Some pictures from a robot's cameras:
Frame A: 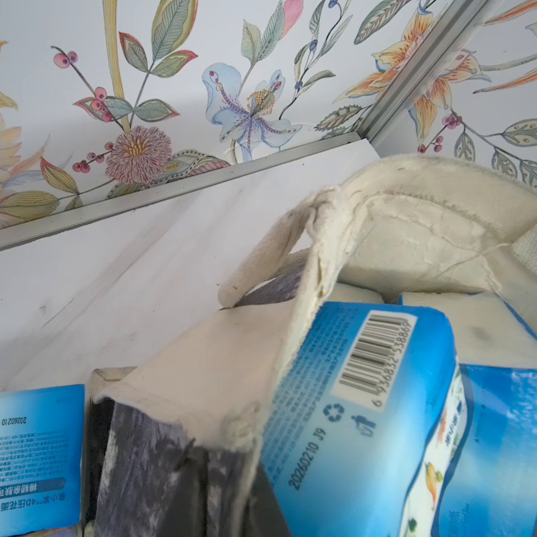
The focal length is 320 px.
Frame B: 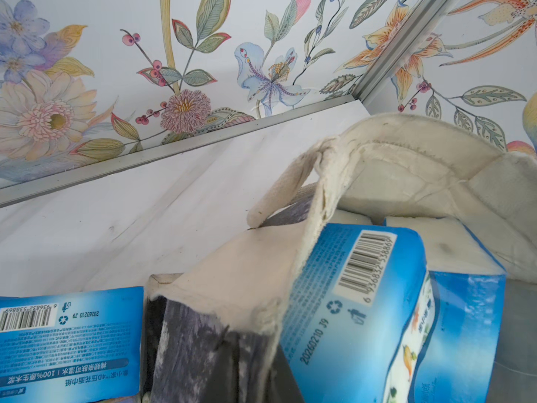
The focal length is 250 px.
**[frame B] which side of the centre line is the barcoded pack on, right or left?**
Left.

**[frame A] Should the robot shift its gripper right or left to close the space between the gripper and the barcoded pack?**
Right.

